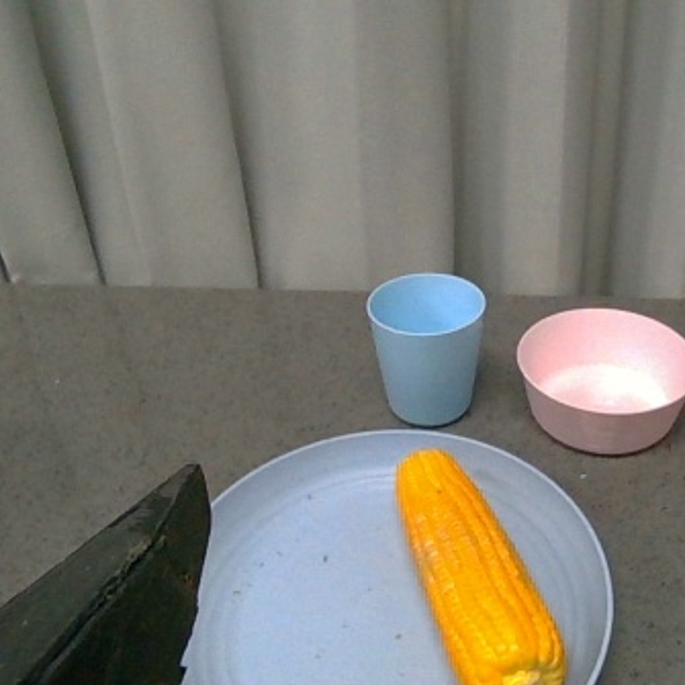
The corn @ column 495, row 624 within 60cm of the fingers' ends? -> Yes
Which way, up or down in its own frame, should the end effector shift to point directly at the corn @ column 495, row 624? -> Move down.
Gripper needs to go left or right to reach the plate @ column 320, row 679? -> Left, I think.
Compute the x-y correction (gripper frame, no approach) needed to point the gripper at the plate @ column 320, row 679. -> Move 7.4cm to the left and 27.8cm down.
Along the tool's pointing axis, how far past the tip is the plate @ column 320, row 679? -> About 16.7cm along the axis.
